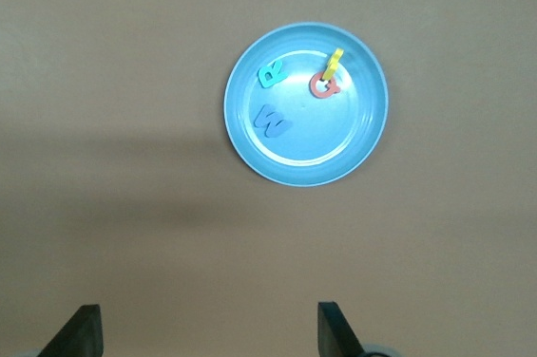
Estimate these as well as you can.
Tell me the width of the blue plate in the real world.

That'd be about 19.5 cm.

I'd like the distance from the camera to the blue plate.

47.1 cm, roughly.

